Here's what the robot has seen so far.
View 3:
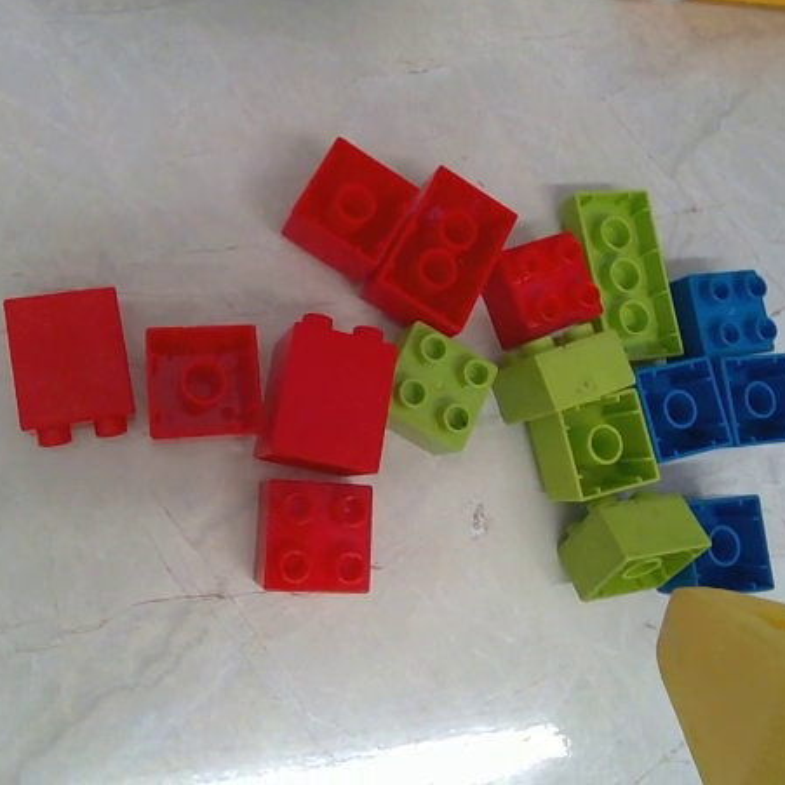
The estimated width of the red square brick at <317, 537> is 3 cm.
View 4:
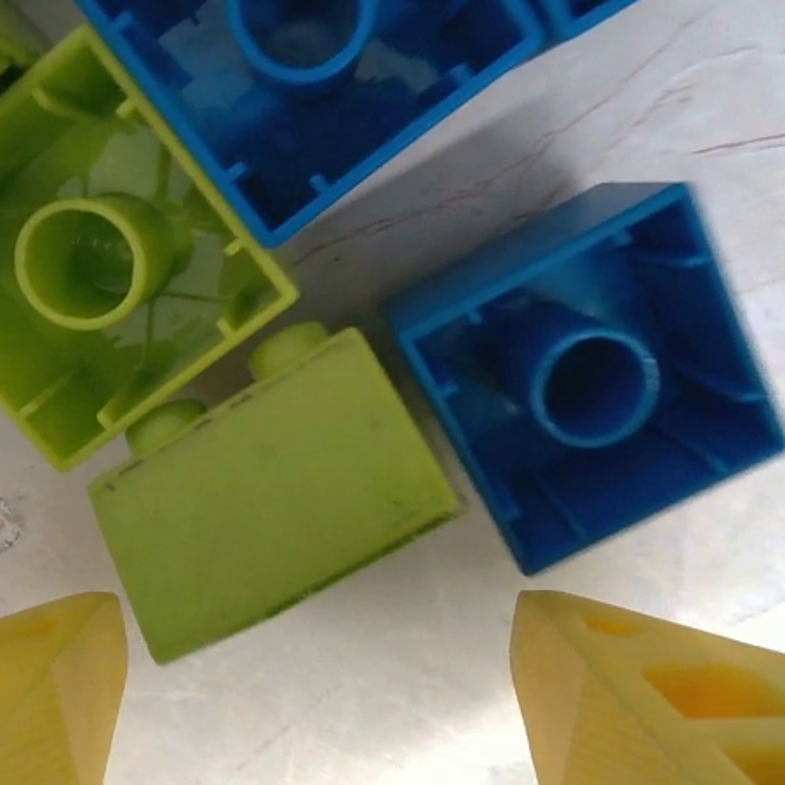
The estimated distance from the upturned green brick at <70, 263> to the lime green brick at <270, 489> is 4 cm.
